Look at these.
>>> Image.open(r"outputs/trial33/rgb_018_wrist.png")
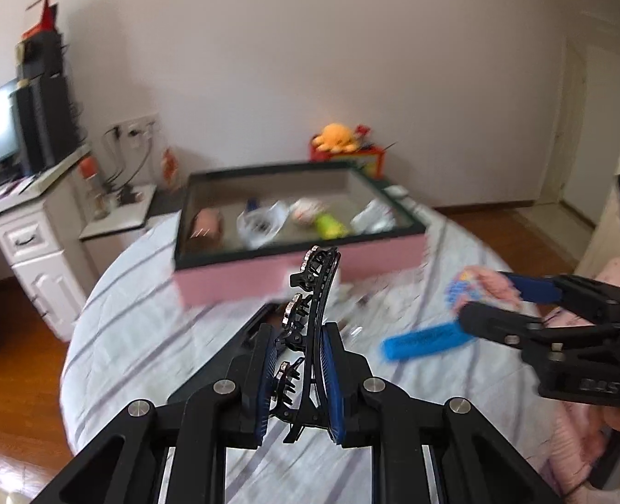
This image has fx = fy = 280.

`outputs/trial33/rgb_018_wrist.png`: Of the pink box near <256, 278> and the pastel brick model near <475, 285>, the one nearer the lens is the pastel brick model.
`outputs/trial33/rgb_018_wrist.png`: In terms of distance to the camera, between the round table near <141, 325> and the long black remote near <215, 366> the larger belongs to the round table.
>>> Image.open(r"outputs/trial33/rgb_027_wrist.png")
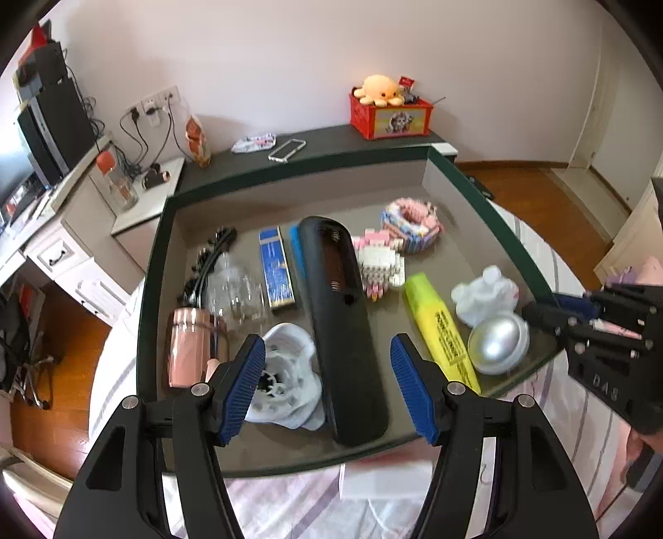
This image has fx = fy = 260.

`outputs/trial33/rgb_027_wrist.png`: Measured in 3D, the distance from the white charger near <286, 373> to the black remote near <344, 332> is 3.9 centimeters.
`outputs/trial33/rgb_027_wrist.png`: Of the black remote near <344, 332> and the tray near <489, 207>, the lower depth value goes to the black remote.
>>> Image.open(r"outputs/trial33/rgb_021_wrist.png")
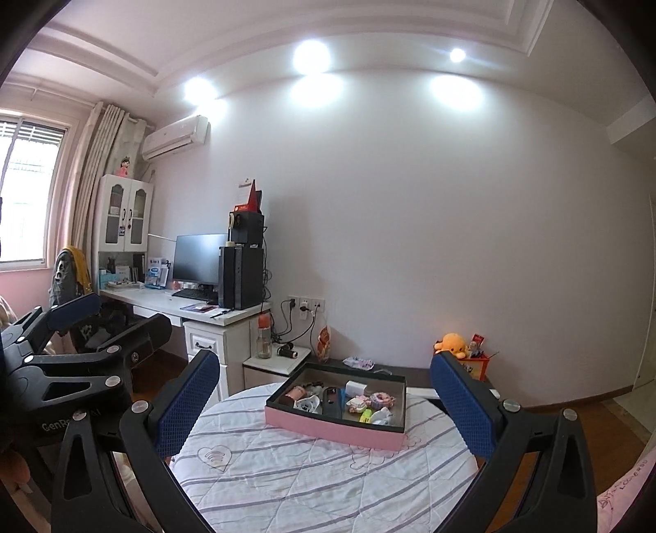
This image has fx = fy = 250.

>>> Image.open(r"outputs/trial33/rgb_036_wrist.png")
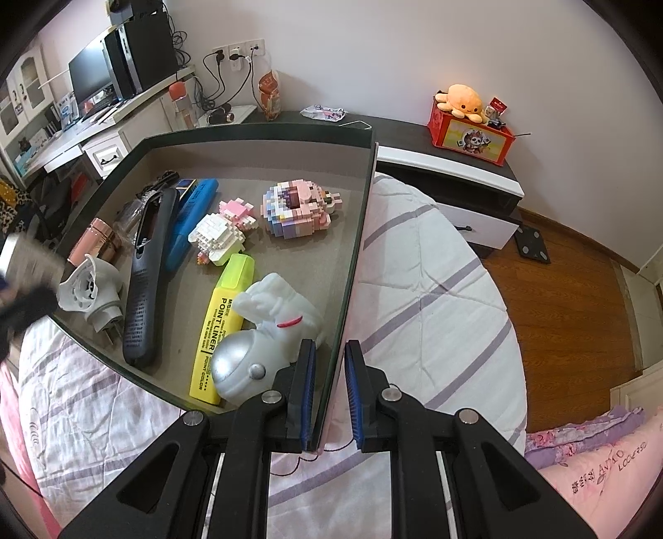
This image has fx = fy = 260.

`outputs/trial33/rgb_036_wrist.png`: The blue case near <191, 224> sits 19.2 centimeters from the camera.
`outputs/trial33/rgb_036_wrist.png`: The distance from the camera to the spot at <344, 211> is 21.2 centimeters.
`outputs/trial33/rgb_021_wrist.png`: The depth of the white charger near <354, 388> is 57.6 centimeters.
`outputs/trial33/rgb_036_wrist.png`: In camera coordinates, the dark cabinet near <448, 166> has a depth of 76.0 centimeters.
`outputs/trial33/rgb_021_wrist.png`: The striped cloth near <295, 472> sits 32.8 centimeters from the camera.
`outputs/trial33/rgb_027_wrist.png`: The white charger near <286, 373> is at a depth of 12.8 centimeters.
